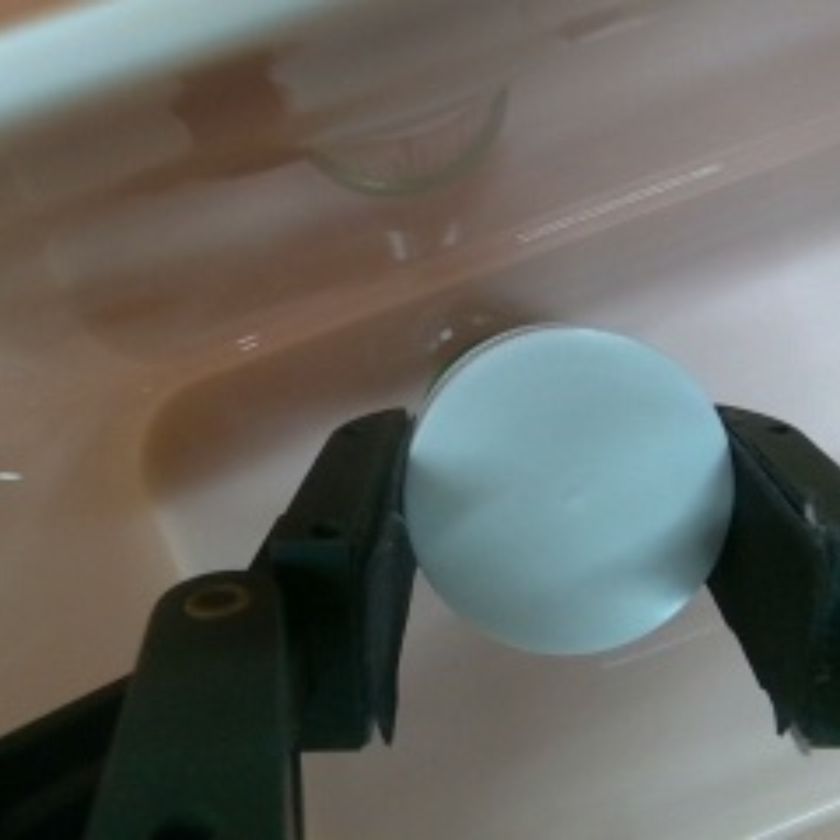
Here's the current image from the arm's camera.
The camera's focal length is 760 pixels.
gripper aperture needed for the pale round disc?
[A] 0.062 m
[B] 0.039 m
[B]
